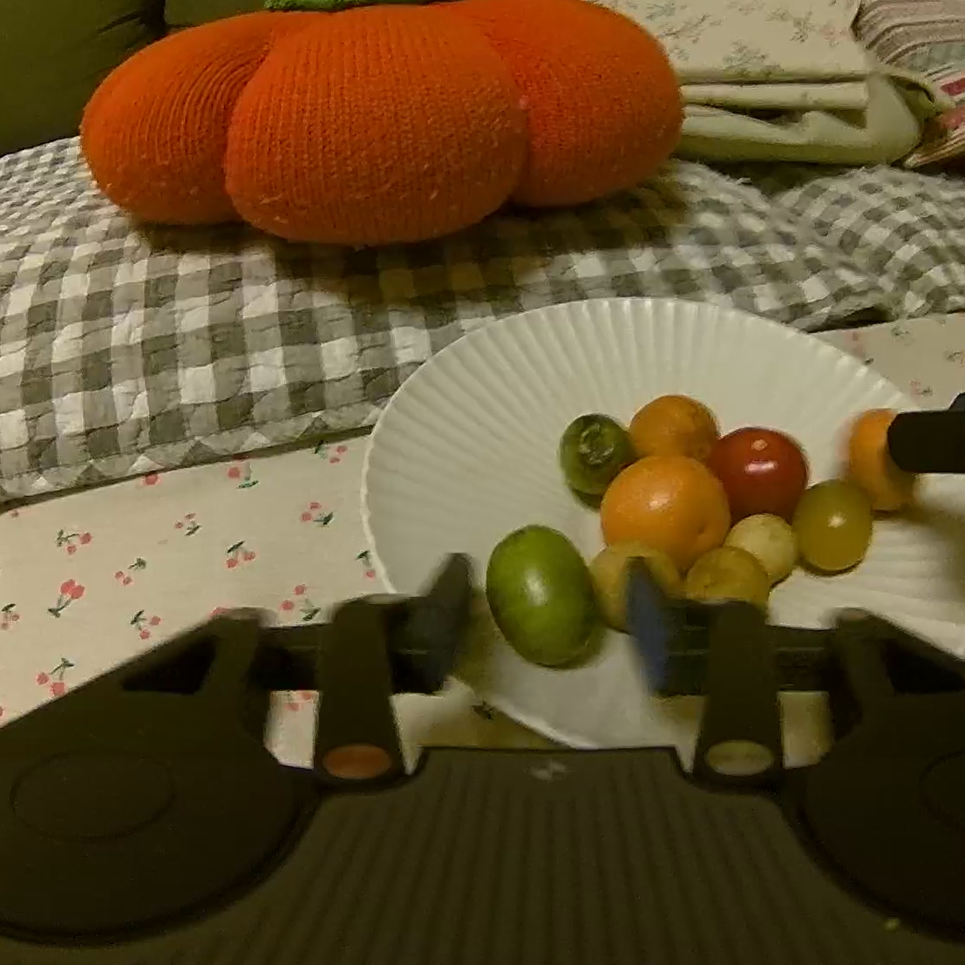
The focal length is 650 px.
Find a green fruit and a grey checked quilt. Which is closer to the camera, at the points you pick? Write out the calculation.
Green fruit: at (541, 607), depth ≈ 14.4 cm
Grey checked quilt: at (119, 319), depth ≈ 23.8 cm
Comparison: 14.4 < 23.8
Closer: green fruit
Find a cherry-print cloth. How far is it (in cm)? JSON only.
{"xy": [77, 581], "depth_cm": 19.5}
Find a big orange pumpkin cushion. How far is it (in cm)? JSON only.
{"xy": [381, 111], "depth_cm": 22.7}
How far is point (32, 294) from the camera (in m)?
0.232
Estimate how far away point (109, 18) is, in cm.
50.2
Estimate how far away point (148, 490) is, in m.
0.229
